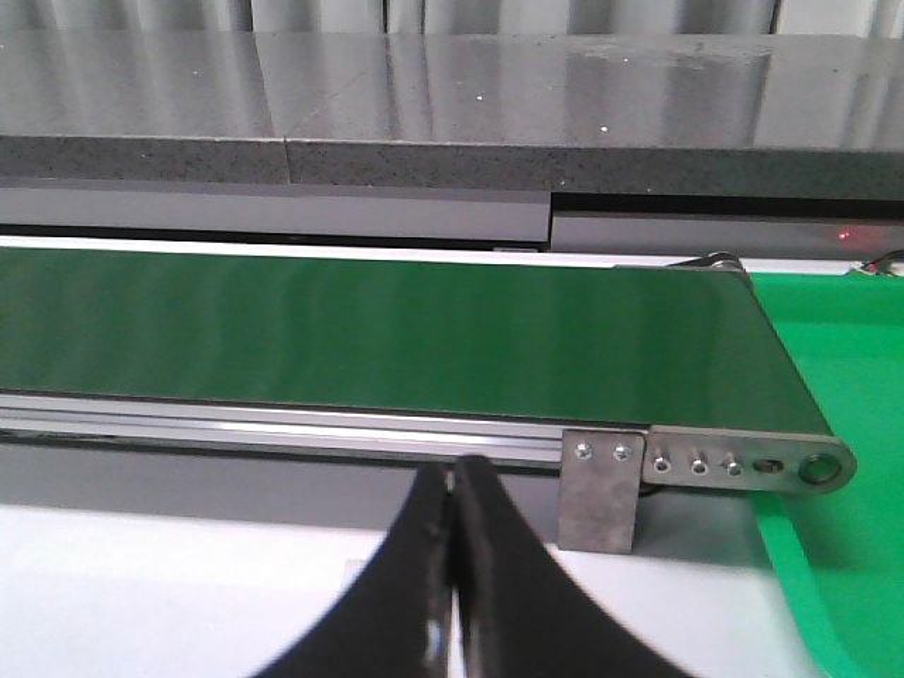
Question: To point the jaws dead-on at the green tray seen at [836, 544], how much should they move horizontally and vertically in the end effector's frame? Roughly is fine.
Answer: Right: 173 mm / down: 132 mm.

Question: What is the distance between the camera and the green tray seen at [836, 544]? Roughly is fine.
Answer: 314 mm.

